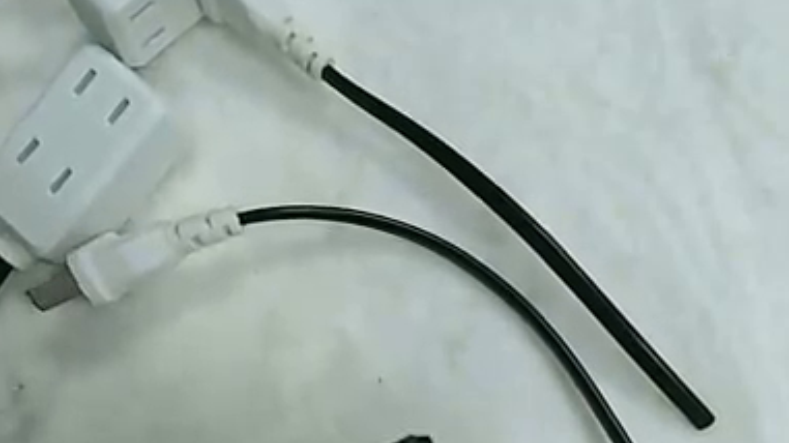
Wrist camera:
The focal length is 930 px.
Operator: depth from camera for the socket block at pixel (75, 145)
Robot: Roughly 22.4cm.
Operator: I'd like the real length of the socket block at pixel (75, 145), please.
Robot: close to 4.8cm
